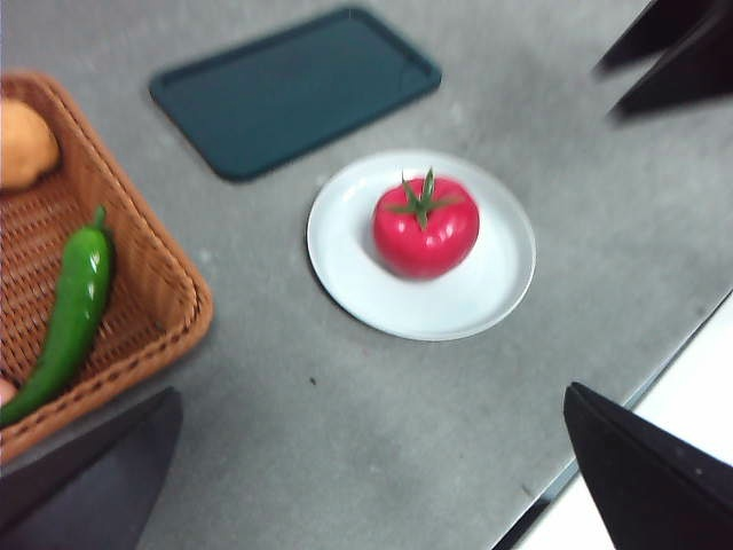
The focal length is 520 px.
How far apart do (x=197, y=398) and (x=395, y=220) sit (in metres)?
0.189

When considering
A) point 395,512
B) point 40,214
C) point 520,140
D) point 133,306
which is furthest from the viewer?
point 520,140

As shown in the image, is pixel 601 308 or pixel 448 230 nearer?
pixel 448 230

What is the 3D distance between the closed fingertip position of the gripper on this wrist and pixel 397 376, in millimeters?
258

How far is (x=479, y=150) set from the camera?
1.687ft

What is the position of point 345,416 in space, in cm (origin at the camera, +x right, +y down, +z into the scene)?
(-2.1, 9.7, 35.7)

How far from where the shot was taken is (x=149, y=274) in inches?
13.93

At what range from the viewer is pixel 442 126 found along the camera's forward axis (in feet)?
1.732

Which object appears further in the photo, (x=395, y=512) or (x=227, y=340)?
(x=227, y=340)

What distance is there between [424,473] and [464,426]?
4.3 centimetres

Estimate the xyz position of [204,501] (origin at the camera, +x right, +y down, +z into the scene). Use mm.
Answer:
(-105, 138, 320)

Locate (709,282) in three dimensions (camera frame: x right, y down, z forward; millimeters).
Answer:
(288, 6, 451)

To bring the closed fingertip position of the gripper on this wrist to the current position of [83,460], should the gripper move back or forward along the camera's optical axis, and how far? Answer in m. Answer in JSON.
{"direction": "back", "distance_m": 0.034}

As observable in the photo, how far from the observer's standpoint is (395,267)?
0.406 meters

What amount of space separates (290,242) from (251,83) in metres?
0.200

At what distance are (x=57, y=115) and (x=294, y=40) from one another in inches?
10.48

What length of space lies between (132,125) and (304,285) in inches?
9.32

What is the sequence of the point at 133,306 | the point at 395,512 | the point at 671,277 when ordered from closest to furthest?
the point at 395,512
the point at 133,306
the point at 671,277

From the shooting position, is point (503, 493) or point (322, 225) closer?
point (503, 493)

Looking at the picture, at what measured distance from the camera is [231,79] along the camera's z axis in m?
0.528

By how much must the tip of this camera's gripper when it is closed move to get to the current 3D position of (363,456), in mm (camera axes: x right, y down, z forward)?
(-9, 90, 221)

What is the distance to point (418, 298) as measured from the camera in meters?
0.411

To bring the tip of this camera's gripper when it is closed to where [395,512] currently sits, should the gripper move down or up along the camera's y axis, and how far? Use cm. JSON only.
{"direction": "down", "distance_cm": 11.9}

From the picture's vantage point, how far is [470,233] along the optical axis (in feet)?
1.297

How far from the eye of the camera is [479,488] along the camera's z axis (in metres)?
0.340

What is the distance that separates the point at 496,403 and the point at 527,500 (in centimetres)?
6.5

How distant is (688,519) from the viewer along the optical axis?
0.262ft
